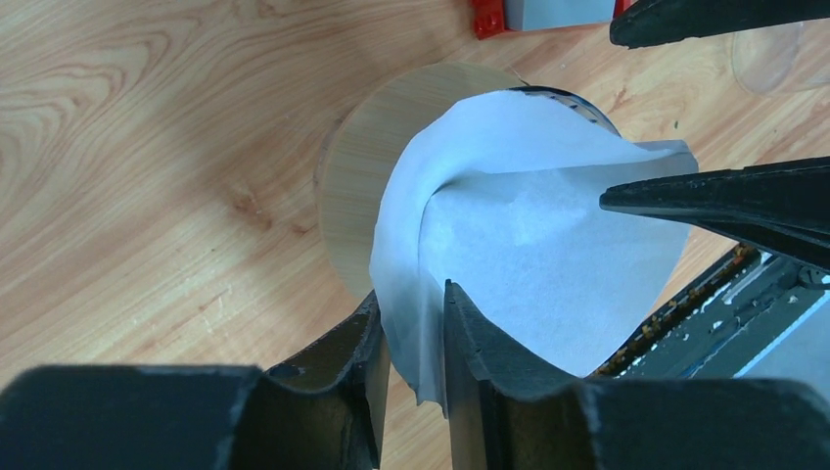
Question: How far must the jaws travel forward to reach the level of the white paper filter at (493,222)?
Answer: 20 mm

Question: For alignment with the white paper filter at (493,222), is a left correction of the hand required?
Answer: no

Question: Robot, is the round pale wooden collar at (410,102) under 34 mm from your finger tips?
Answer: no

